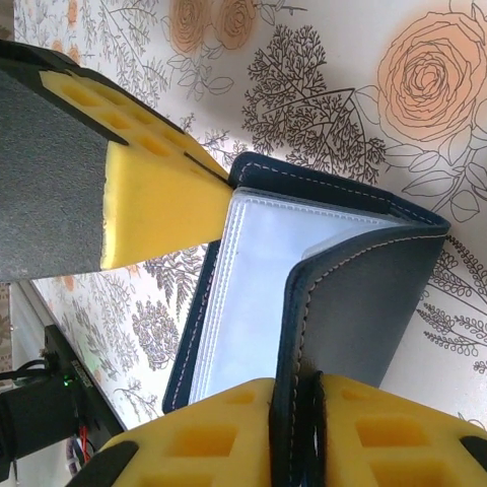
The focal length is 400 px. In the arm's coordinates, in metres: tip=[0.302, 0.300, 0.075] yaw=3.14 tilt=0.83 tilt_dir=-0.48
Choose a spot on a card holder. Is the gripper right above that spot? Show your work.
Card holder: at (360, 304)
Where the gripper would land: (374, 354)
Error right in the picture ≈ 0.008 m (measured in the arm's xy plane; from this camera angle, the point appears left of the landing spot)
Error up in the picture ≈ 0.020 m
Picture right, in the arm's axes = (cos(yaw), sin(yaw)) = (cos(3.14), sin(3.14)) = (-1.000, 0.002)
Picture up, in the arm's axes = (-sin(yaw), cos(yaw)) = (-0.002, -1.000)
Move = error right × picture right + error up × picture up = 0.008 × (-1.000, 0.002) + 0.020 × (-0.002, -1.000) = (-0.008, -0.020) m
Target = tip + move = (0.302, 0.300) + (-0.008, -0.020) = (0.294, 0.280) m
Distance to move = √((-0.008)² + (-0.020)²) = 0.022 m
Lined up (within 0.02 m)? 0.022 ≥ 0.02, so no
